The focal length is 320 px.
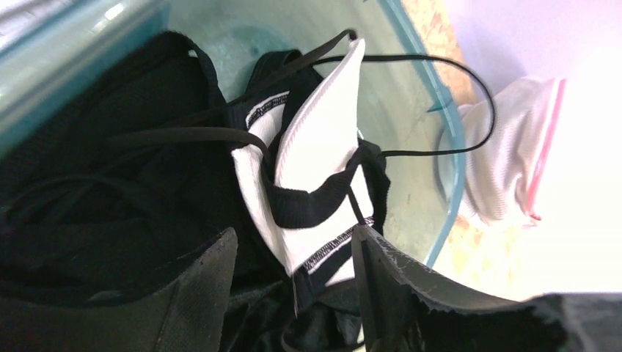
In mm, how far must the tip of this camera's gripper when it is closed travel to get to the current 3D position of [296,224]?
16

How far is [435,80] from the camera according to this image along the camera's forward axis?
0.233 metres

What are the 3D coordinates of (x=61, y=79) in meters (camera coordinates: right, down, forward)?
(-0.097, -0.038, 0.118)

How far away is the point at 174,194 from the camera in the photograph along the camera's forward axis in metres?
0.162

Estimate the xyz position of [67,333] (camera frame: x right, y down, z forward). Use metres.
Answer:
(-0.037, 0.023, 0.047)

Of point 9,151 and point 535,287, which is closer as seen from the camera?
point 9,151

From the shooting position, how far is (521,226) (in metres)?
0.331

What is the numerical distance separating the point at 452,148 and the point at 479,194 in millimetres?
109

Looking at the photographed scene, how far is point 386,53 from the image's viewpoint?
12.60 inches

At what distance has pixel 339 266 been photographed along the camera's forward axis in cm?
19.7

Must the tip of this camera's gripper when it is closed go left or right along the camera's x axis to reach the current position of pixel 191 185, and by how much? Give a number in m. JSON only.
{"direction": "left", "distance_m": 0.058}

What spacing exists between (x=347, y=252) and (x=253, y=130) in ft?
0.320

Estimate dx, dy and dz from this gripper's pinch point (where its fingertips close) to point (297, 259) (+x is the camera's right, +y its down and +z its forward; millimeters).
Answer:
(-2, 18, 20)

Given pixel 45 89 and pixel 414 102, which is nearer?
pixel 45 89

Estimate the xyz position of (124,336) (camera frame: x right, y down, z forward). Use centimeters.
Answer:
(-3.4, 2.8, 5.5)

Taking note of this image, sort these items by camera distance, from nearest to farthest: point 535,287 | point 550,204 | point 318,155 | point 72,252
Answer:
point 72,252 < point 318,155 < point 550,204 < point 535,287

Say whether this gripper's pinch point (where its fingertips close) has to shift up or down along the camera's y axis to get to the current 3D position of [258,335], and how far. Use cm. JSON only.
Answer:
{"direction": "down", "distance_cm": 7.3}

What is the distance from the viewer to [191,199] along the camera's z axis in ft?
0.551

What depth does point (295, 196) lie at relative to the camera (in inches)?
6.32

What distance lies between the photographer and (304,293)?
0.578 ft

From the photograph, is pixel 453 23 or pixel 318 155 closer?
pixel 318 155

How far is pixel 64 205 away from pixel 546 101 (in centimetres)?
36.3

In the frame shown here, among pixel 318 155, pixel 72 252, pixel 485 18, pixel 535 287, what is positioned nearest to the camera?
pixel 72 252

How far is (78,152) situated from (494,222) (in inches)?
14.37

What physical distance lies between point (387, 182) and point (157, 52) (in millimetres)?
179

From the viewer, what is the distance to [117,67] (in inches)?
5.61

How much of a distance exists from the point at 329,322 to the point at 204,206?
116mm
